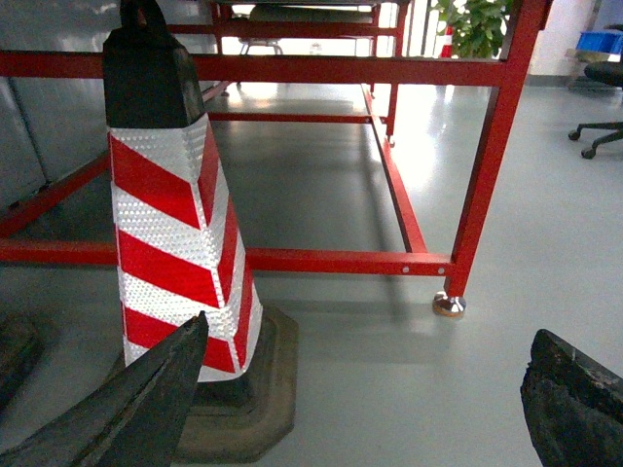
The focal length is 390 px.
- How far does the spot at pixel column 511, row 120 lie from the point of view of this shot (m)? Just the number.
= 0.689
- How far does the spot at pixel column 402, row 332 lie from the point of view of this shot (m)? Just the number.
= 0.885
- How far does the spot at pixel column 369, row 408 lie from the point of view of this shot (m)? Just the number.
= 0.719
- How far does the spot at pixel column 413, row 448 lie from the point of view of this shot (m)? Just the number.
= 0.659
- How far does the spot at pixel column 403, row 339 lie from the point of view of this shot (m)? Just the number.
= 0.868
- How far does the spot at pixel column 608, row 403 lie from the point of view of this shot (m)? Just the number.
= 0.072
